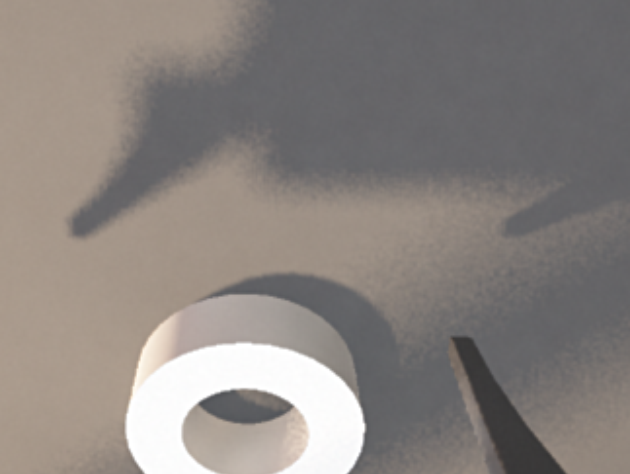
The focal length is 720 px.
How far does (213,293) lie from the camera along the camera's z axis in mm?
178

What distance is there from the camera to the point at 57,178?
15.9 cm

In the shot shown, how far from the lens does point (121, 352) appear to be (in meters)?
0.186

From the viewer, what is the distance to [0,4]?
0.138 meters

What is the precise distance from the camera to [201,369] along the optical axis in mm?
166
